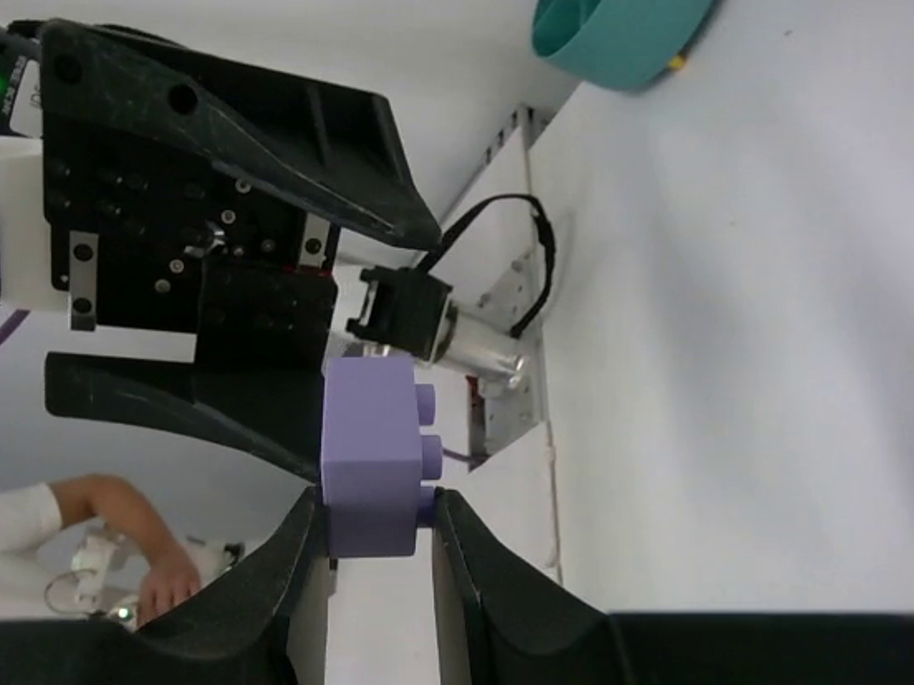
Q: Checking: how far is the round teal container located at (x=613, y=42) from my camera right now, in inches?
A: approx. 19.4 inches
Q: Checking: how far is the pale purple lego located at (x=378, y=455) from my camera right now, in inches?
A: approx. 5.0 inches
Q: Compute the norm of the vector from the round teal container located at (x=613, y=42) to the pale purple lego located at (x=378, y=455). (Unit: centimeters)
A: approx. 49.6 centimeters
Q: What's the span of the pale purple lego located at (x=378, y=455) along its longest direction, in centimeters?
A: approx. 4.3 centimeters
